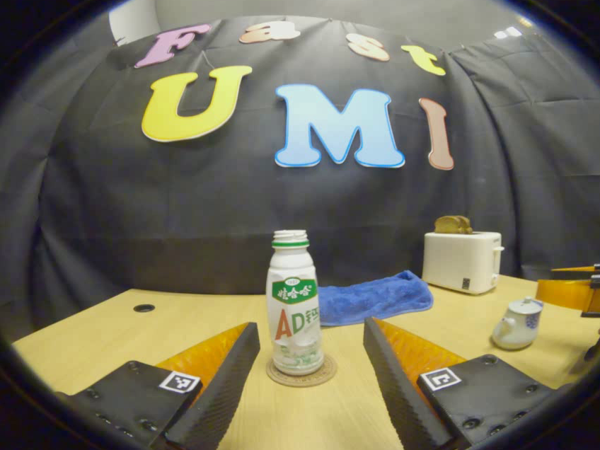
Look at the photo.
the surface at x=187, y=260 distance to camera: 59 centimetres
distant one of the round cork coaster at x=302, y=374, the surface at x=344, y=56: the surface at x=344, y=56
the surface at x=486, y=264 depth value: 43 centimetres
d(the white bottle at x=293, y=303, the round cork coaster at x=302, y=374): 13 centimetres
